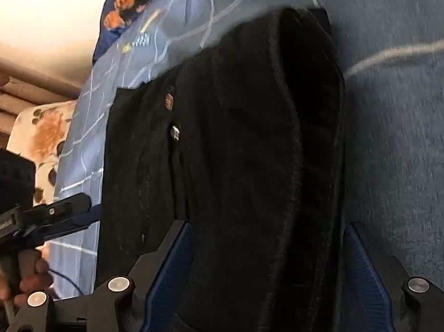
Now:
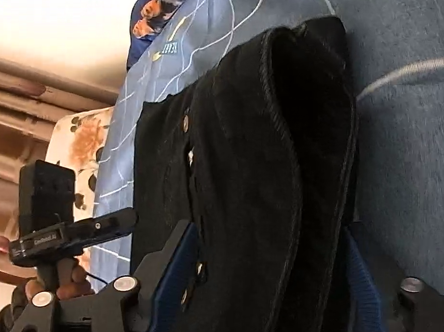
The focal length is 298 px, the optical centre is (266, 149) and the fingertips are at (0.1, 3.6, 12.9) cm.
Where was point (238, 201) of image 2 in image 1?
[233, 173]
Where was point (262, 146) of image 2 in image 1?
[263, 116]
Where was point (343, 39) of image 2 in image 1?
[329, 28]
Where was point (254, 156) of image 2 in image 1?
[253, 126]
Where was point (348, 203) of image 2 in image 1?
[342, 173]
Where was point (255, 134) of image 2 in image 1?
[256, 104]
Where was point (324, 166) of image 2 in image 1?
[317, 133]
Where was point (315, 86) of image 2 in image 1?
[308, 63]
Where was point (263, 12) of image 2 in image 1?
[246, 6]
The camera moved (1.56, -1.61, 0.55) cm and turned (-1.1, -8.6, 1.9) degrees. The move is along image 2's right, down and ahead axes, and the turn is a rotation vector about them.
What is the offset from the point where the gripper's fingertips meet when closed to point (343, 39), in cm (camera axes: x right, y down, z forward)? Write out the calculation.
Match in image 1: (329, 28)
Lens distortion: large, but it has little effect on this depth
With the camera's turn undone = (329, 28) rotated by (1.1, 8.6, -1.9) degrees = (374, 13)
Disparity in x = 374 - 343 = 31 px
Pixels from centre = 374 - 266 = 108 px
Depth = (focal length * move right - pixels from centre * move ahead) / disparity = (298 * 1.56 - 108 * 0.55) / 31 = (464.88 - 59.4) / 31 = 405.48 / 31 = 13.1 cm
Right of the camera ≈ 3.6 cm
Down from the camera ≈ -5.2 cm
From the fingertips = (right, down, depth) - fingertips = (3.6, -5.2, 13.1) - (0.1, 3.6, 12.9) = (3.5, -8.8, 0.2) cm
Between the fingers? no
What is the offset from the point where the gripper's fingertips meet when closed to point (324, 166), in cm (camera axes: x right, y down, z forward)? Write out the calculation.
Match in image 1: (317, 133)
Lens distortion: small
With the camera's turn undone = (317, 133) rotated by (1.1, 8.6, -1.9) degrees = (364, 124)
Disparity in y = 124 - 166 = -42 px
Pixels from centre = 124 - 149 = -25 px
Depth = (focal length * move down - pixels from centre * move ahead) / disparity = (298 * (-1.61) - (-25) * 0.55) / (-42) = (-479.78 - (-13.75)) / (-42) = -466.03 / (-42) = 11.1 cm
Right of the camera = (x - centre x) * depth / focal length = (324 - 266) * 11.1 / 298 = 2.2 cm
Down from the camera = (y - centre y) * depth / focal length = (166 - 149) * 11.1 / 298 = 0.6 cm
From the fingertips = (right, down, depth) - fingertips = (2.2, 0.6, 11.1) - (0.1, 3.6, 12.9) = (2.1, -3.0, -1.8) cm
Between the fingers? no
